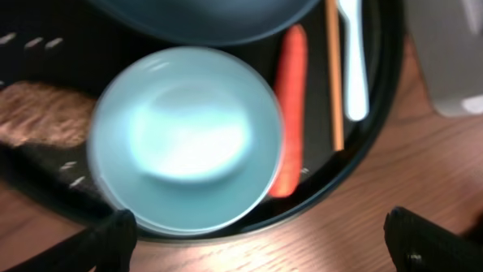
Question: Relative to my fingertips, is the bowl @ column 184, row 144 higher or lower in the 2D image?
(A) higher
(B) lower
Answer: A

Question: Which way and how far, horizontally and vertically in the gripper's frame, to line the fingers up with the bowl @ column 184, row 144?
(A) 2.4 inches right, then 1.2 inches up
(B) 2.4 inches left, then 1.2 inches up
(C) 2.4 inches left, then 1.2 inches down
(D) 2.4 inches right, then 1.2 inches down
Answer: C

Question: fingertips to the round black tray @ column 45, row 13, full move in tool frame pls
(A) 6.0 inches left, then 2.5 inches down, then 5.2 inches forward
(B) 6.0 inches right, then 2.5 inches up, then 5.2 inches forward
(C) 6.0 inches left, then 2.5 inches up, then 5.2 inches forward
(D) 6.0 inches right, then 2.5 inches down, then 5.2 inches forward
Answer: C

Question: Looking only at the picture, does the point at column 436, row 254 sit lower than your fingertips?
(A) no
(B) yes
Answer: B

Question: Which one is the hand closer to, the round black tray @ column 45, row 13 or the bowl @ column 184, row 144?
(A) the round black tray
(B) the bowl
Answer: B

